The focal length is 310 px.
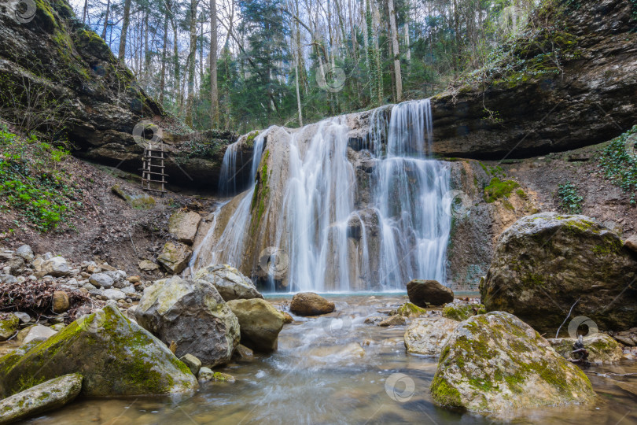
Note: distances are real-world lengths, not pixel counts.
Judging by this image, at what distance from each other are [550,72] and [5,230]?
1574 cm

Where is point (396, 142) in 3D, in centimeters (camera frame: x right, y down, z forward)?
(330, -296, 1287)

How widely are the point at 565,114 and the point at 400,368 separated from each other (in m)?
11.9

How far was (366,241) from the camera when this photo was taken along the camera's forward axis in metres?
10.3

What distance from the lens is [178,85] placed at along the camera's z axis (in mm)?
22797

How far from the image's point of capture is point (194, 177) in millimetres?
15219

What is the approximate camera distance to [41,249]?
700cm

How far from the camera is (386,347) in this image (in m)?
3.81

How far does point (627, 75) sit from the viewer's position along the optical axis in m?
9.32

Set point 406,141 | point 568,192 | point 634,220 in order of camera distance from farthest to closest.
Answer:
point 406,141 → point 568,192 → point 634,220

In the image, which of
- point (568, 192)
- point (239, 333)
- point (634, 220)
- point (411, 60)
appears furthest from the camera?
point (411, 60)

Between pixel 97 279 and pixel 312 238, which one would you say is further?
pixel 312 238

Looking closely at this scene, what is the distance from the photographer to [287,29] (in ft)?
78.6

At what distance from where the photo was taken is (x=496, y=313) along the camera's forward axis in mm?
2746

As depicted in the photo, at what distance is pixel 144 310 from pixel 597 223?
5428mm

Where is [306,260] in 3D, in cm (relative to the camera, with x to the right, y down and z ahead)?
(-40, 160, 1010)

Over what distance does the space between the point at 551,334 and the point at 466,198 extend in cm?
754

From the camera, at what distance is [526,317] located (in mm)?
3707

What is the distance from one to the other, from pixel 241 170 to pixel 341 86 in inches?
453

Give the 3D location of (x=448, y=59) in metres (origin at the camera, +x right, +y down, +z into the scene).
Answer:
(8.54, -10.04, 20.05)

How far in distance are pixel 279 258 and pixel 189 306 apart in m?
6.53

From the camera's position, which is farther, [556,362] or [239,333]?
[239,333]

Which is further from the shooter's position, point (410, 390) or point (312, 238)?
point (312, 238)
